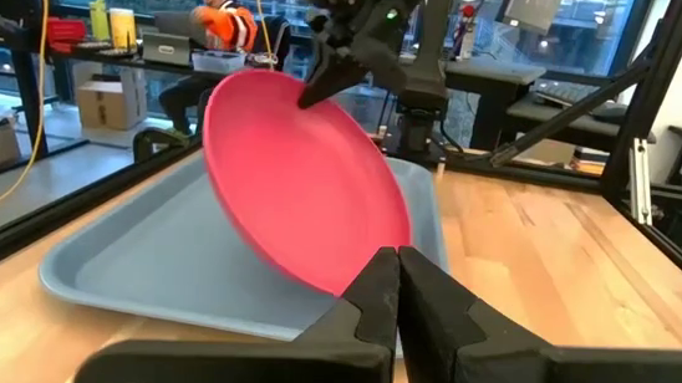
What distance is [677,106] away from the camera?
2.496 metres

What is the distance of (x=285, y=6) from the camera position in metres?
3.268

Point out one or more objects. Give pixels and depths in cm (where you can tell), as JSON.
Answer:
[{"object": "tray", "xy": [142, 265], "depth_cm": 39.0}, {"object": "plate", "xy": [298, 179]}]

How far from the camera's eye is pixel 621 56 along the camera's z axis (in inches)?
119.92

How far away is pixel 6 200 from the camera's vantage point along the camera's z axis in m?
2.124

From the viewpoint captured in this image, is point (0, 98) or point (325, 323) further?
point (0, 98)

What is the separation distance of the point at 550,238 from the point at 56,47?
2319 mm

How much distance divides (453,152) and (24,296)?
2.216 feet

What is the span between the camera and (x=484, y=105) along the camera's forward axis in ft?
3.932

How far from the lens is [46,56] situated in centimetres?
202.8

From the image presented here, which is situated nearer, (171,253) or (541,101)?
(171,253)

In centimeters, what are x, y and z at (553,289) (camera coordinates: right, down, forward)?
(23.5, 10.8, 43.4)

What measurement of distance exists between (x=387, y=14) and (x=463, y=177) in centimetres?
42.0

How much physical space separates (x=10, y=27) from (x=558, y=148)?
8.892ft

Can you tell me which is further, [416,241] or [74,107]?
[74,107]

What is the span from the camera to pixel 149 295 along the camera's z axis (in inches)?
13.87

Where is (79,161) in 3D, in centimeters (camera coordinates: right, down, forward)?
(-172.1, -20.0, 270.0)

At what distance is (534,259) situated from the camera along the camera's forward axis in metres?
0.492
